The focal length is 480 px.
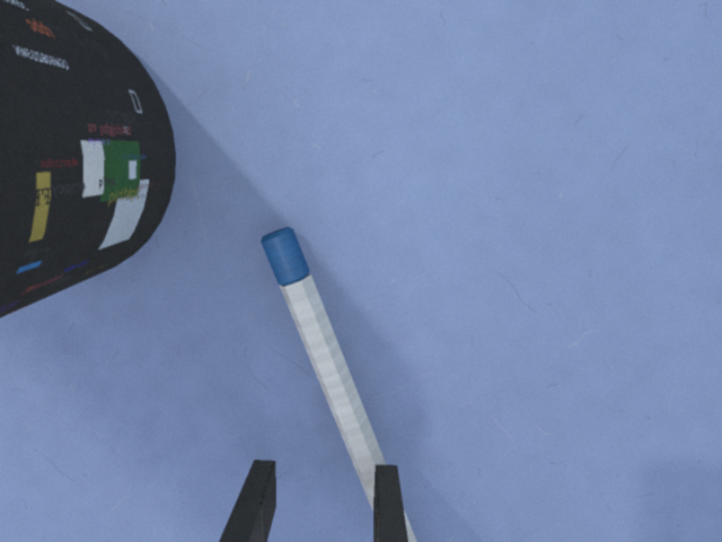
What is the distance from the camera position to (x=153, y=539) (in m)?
0.166

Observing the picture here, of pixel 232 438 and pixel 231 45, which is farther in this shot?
pixel 232 438

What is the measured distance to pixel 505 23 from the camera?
0.411ft

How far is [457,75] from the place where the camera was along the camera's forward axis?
129mm

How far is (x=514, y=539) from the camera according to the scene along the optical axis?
0.163 metres

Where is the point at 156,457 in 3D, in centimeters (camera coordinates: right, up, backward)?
(-6.8, -6.2, -15.9)

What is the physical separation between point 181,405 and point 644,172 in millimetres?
155

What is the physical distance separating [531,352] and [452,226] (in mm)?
47

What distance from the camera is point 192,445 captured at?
0.157m

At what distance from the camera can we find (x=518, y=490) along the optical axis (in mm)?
159

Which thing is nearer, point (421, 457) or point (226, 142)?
point (226, 142)

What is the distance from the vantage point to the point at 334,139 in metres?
0.133

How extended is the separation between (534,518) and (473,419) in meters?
0.043

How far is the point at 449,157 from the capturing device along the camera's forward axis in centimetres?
13.4

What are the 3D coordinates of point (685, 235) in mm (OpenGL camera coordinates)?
(93, 10, -137)

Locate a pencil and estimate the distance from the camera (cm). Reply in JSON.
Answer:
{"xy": [325, 356], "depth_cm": 13.9}

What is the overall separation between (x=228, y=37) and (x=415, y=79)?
5.1 centimetres

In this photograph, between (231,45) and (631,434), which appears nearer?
(231,45)
